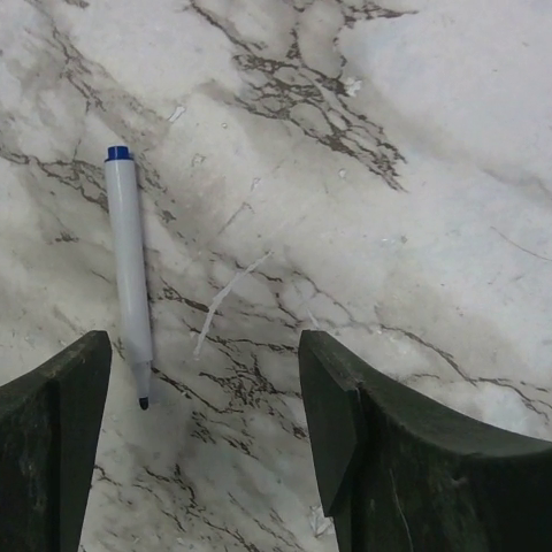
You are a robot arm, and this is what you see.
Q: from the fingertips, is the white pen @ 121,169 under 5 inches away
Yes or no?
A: Yes.
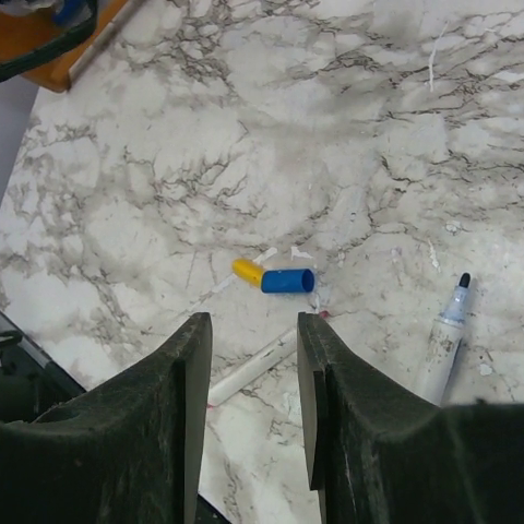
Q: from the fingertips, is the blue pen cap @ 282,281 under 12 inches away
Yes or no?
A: Yes.
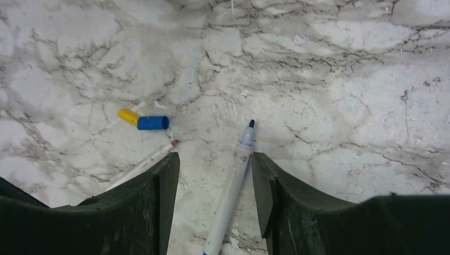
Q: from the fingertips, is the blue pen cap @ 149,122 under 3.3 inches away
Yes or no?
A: No.
